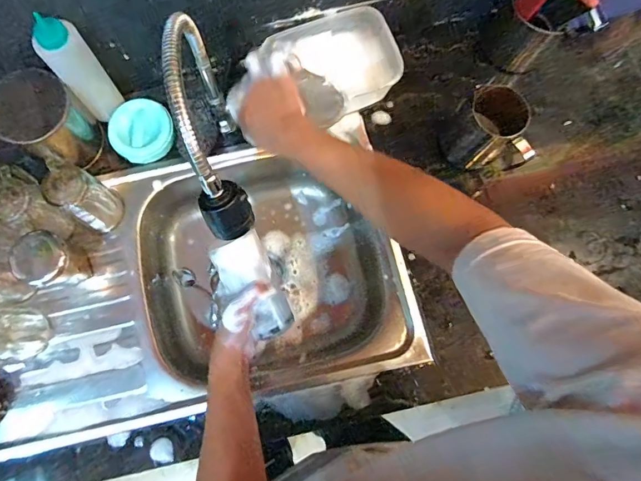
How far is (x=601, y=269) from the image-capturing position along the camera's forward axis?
2.229ft

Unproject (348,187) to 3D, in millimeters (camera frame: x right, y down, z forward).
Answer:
(28, -56, 436)

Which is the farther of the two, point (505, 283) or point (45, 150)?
point (45, 150)

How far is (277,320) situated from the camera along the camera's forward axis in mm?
518

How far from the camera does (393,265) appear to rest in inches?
25.28

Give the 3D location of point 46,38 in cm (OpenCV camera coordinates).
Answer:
(-34.4, -25.4, 47.2)

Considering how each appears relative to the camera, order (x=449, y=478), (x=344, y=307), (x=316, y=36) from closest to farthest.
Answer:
(x=449, y=478) < (x=316, y=36) < (x=344, y=307)

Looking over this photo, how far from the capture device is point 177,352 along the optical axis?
66.4 cm

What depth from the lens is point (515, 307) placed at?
0.321 metres

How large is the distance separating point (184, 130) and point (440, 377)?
0.494 meters

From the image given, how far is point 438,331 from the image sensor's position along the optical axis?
2.038 ft

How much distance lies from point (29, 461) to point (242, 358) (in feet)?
1.238

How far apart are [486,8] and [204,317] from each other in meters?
0.697

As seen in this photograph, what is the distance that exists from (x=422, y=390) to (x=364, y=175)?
1.158 ft

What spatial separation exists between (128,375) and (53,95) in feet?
1.391

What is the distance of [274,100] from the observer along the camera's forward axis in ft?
1.613

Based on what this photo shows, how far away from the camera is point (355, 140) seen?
68.4cm

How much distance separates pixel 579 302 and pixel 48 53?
25.40 inches

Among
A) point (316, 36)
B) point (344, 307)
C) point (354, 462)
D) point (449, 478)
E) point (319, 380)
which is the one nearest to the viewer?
point (449, 478)

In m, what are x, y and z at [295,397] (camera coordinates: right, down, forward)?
(-0.038, 0.228, 0.585)

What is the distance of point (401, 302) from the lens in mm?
636

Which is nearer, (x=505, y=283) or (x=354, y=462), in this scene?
(x=505, y=283)

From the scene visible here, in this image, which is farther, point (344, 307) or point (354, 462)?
point (344, 307)
